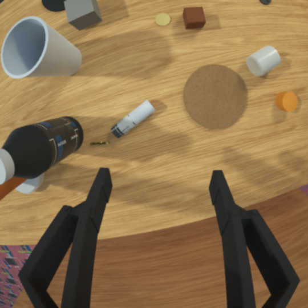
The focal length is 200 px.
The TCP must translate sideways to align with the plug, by 0.132 m right.
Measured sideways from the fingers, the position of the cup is 0.164 m left.
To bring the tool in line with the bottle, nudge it left.
